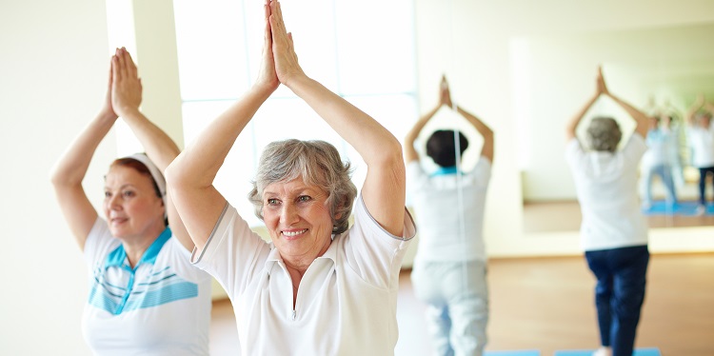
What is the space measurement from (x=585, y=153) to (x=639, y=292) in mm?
649

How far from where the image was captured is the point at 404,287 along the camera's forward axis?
270cm

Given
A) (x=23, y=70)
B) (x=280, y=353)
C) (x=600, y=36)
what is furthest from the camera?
(x=600, y=36)

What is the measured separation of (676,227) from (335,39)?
1.50 meters

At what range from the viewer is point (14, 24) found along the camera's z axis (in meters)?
2.24

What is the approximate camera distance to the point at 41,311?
235 cm

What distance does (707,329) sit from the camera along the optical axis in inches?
115

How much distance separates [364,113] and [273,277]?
393 mm

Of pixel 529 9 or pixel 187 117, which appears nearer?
pixel 187 117

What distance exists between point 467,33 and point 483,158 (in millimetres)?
471

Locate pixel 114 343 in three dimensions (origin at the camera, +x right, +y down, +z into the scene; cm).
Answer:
(-65, 44, 191)

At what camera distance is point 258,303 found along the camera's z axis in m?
1.45

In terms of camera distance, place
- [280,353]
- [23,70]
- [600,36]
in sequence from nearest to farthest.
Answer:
[280,353]
[23,70]
[600,36]

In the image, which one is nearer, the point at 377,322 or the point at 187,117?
the point at 377,322

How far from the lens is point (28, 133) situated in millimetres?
2303

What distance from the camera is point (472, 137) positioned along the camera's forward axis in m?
2.71

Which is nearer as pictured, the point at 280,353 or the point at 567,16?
the point at 280,353

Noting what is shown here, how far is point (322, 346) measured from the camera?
1.40m

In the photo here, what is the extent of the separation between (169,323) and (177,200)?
1.86ft

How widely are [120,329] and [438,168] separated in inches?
49.9

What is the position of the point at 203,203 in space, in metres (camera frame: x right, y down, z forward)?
(-0.32, 0.05, 1.49)

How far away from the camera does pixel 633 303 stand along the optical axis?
114 inches

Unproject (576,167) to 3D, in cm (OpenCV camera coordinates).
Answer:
(85, -4, 276)
